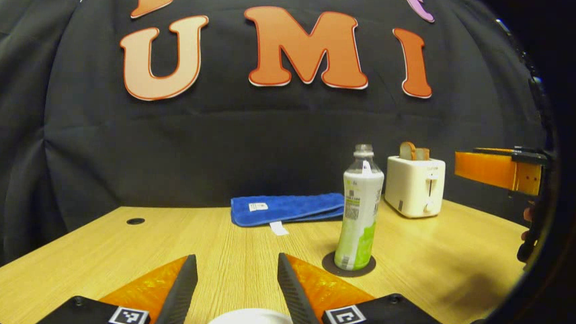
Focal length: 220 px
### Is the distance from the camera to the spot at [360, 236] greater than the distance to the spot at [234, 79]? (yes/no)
No.

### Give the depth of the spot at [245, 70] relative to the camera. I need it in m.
0.559 meters.

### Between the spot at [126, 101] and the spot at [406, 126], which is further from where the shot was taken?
The spot at [406, 126].

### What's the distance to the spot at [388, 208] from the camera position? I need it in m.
0.593 meters.

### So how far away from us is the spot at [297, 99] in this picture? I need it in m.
0.593 meters.

